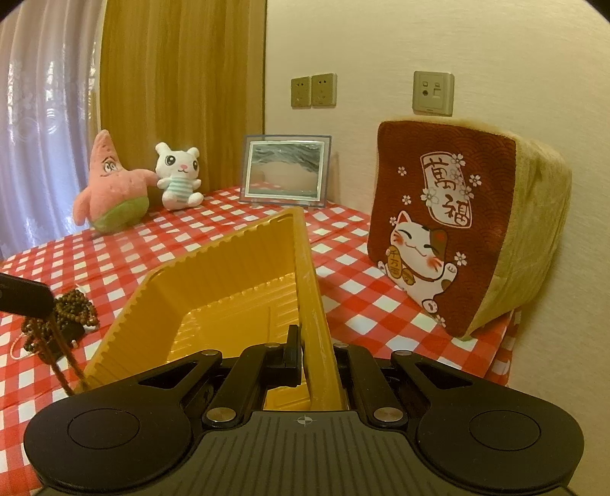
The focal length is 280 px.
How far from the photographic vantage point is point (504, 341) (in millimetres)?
414

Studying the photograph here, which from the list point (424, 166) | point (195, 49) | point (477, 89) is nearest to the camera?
point (424, 166)

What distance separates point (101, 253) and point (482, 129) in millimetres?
648

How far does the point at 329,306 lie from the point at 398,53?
518 millimetres

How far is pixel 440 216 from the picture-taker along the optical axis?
0.297 meters

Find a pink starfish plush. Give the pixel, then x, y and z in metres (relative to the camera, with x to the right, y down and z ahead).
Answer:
[111, 191], at (-0.428, -0.159, 0.507)

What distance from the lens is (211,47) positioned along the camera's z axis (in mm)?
611

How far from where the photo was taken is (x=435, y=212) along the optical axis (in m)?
0.304

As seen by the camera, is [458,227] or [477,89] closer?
[458,227]

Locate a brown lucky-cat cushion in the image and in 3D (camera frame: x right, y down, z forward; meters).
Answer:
(458, 221), at (0.164, -0.045, 0.272)

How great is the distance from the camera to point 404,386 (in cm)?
7.3

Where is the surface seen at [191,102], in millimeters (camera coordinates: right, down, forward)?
(-318, -448, 657)

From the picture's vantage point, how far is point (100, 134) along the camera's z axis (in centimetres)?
49.4

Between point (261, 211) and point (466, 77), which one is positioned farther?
point (261, 211)

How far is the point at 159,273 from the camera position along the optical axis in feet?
0.940

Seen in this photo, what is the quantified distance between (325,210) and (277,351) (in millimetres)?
582

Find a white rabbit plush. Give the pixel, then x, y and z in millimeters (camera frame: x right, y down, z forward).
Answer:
(177,176), at (-317, -218, 637)

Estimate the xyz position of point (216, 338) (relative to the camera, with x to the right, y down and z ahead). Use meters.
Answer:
(-0.081, 0.068, 0.244)

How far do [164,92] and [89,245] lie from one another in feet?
1.434

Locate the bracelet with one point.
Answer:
[76,309]

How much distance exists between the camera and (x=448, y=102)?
0.414 meters
